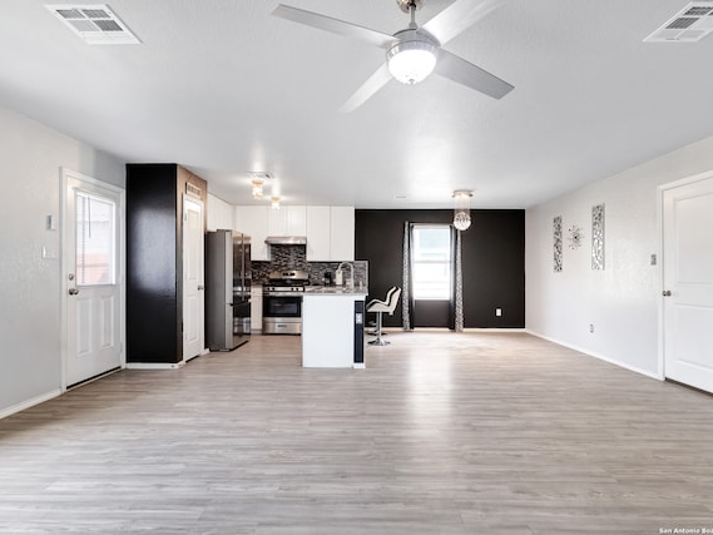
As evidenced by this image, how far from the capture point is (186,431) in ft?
9.35

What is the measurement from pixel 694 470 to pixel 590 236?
13.1 ft

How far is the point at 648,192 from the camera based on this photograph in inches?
175

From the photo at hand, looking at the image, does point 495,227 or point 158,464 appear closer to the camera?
point 158,464

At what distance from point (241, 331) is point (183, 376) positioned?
194 centimetres

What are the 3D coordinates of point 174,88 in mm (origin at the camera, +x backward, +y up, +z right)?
(-2728, 1212, -1226)

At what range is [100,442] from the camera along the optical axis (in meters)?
2.67

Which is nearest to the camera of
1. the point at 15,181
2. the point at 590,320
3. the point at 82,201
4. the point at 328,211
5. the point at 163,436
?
the point at 163,436

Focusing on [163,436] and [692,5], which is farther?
[163,436]

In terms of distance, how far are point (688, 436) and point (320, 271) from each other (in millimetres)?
6145

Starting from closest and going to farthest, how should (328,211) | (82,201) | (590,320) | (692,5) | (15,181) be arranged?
1. (692,5)
2. (15,181)
3. (82,201)
4. (590,320)
5. (328,211)

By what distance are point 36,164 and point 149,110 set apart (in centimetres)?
122

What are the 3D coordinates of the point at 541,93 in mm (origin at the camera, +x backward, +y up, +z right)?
(-2733, 1207, 1287)

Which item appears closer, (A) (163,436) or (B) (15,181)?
(A) (163,436)

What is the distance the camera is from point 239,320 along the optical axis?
6277mm

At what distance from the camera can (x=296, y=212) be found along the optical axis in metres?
7.61

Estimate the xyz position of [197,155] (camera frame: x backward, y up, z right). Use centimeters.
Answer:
(-436, 121, -172)

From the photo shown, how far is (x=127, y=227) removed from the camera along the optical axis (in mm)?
4759

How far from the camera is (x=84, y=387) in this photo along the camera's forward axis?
398 cm

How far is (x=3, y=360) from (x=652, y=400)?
212 inches

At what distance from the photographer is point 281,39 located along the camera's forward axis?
7.02 ft

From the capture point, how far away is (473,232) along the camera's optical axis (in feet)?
26.2

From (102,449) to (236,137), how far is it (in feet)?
8.76
